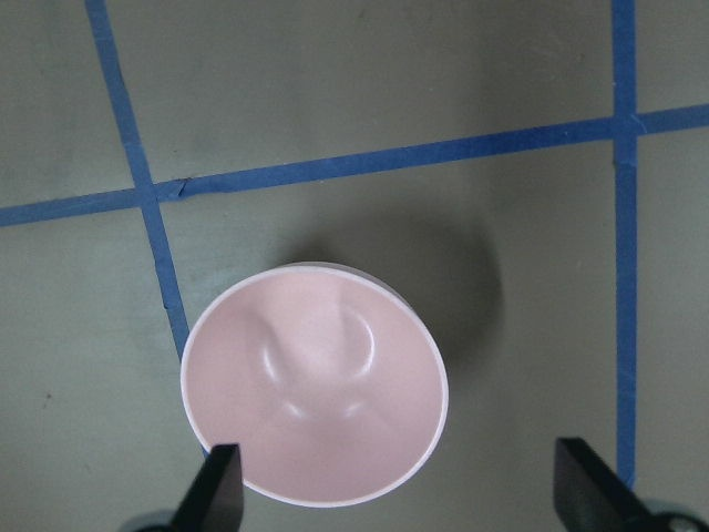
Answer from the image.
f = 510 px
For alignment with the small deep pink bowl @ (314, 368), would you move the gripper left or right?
left

